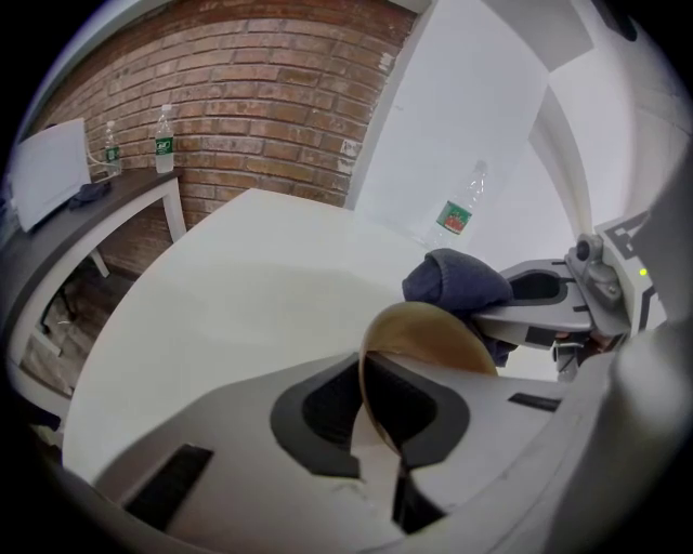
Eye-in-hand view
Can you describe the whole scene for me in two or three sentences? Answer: Two robot grippers are working over a white table, one gripping a brownish bowl and the other holding a dark bluish cloth beside it. A clear plastic bottle with a green and red label is near the far side of the table. In the background there is a red brick wall and a dark-topped table with two more bottles with green labels.
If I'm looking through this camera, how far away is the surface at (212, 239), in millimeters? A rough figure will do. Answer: 173mm from the camera.
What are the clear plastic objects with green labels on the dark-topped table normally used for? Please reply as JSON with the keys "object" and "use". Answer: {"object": "plastic bottle", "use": "holding drinks such as water"}
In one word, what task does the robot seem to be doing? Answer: Wiping
